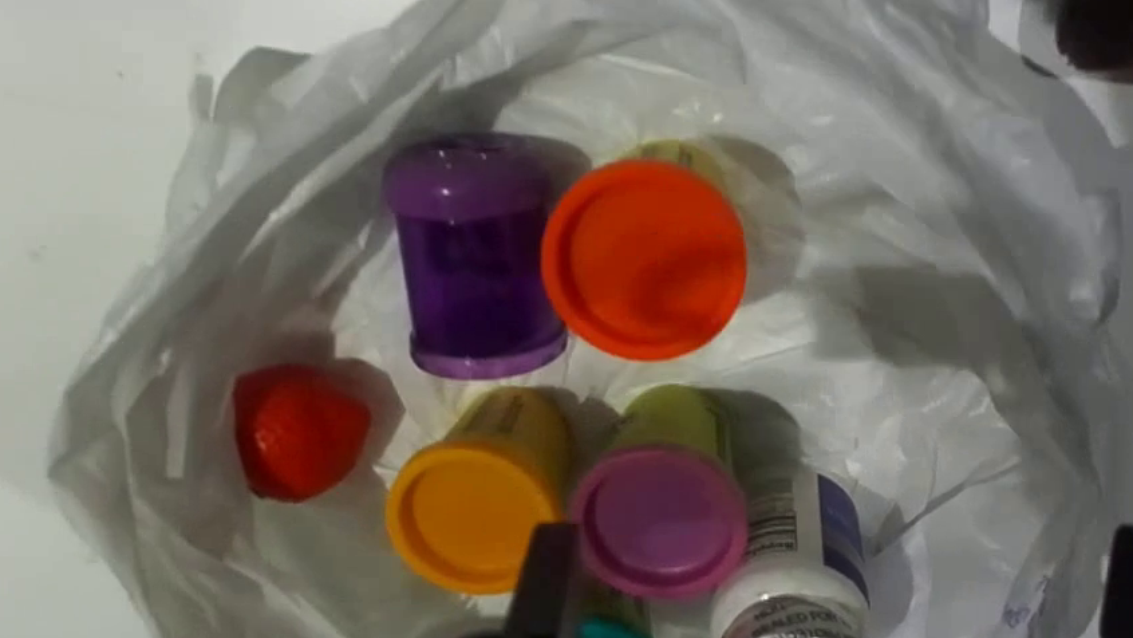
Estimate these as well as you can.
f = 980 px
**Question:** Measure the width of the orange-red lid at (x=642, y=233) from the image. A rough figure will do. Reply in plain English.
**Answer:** The orange-red lid at (x=642, y=233) is approximately 50 millimeters in width.

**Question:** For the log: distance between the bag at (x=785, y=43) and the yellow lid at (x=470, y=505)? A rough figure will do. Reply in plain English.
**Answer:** The yellow lid at (x=470, y=505) lies at a distance from the bag at (x=785, y=43) of about 152 millimeters.

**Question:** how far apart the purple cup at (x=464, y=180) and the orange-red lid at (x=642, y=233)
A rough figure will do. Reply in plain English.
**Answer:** From the purple cup at (x=464, y=180) to the orange-red lid at (x=642, y=233) it is 49 millimeters.

